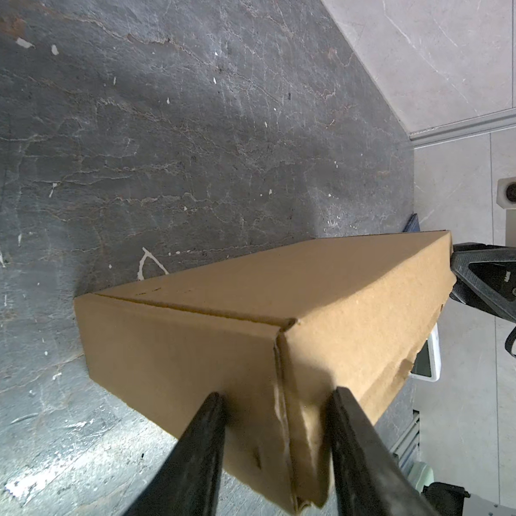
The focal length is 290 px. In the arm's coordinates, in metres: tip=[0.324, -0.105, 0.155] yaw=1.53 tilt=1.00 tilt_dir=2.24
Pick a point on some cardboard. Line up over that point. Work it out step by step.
Cardboard: at (276, 325)
Where the gripper would land: (275, 411)
Error right in the picture ~ -0.009 m
Error up in the picture ~ 0.028 m
Picture right, in the arm's axes = (cos(yaw), sin(yaw)) = (cos(1.53), sin(1.53)) = (0.041, 0.999)
Picture up, in the arm's axes = (-sin(yaw), cos(yaw)) = (-0.999, 0.041)
Move = error right * picture right + error up * picture up = -0.009 * (0.041, 0.999) + 0.028 * (-0.999, 0.041) = (-0.028, -0.008) m
Goal = tip + move = (0.324, -0.105) + (-0.028, -0.008) = (0.296, -0.113) m
Length of the move = sqrt((-0.028)**2 + (-0.008)**2) = 0.029 m
Already lined up (within 0.02 m)? 0.029 >= 0.02, so no
